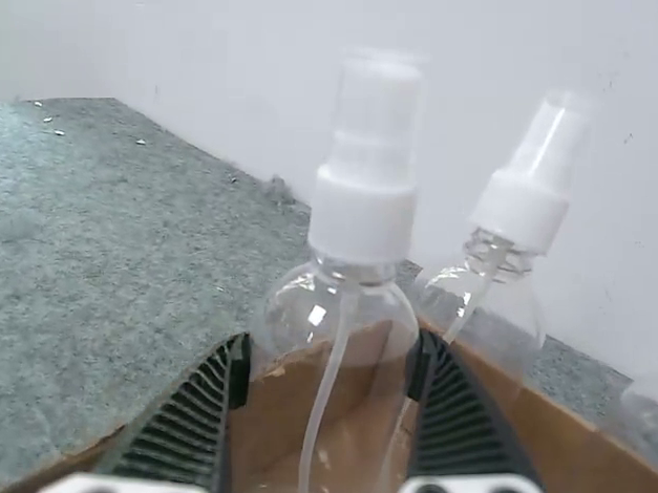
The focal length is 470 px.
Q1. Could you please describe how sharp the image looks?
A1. Somewhat soft and blurry

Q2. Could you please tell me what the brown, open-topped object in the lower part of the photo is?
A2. It appears to be an open cardboard box.

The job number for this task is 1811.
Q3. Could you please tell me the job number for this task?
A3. 1811

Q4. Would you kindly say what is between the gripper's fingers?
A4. A clear spray bottle

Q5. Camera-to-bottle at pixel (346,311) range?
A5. 10.5 cm.

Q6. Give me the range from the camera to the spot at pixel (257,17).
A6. 40.9 cm.

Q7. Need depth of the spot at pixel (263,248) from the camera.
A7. 33.4 cm.

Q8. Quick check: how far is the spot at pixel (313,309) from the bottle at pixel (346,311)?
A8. 0.9 cm.

